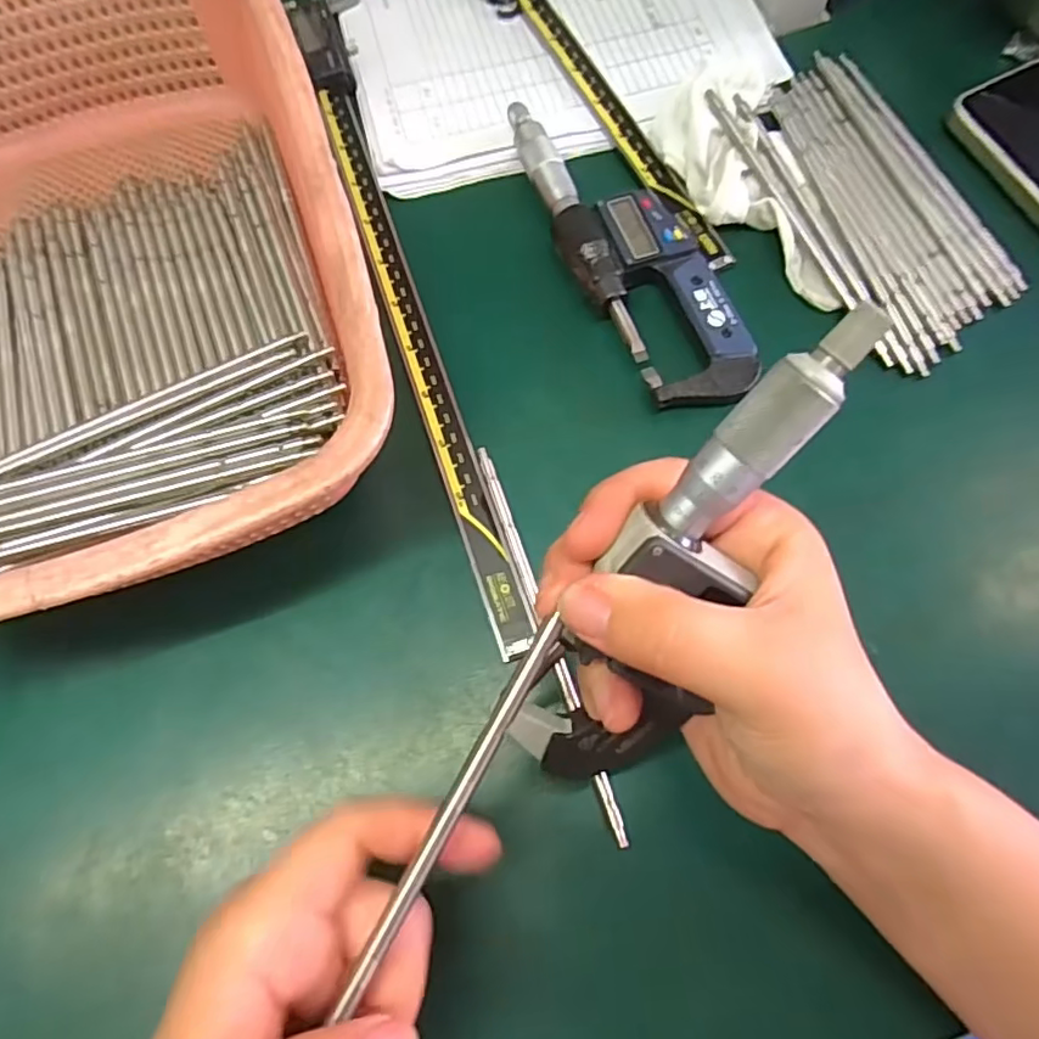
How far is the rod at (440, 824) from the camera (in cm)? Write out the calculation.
Edges: (560, 623), (328, 1027)
Actual size: about 12.1 cm
Size in pixels = sqrt((560 - 328)^2 + (1027 - 623)^2) = 466 px
Focal length: about 690 px
Distance from the camera = focal length * actual size / size in pixels = 690 * 12.1 / 466 = 17.9 cm
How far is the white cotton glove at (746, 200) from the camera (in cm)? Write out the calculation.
Edges: (731, 59), (822, 310)
Actual size: about 12.7 cm
Size in pixels = sqrt((822 - 731)^2 + (310 - 59)^2) = 267 px
Distance from the camera = focal length * actual size / size in pixels = 690 * 12.7 / 267 = 32.8 cm
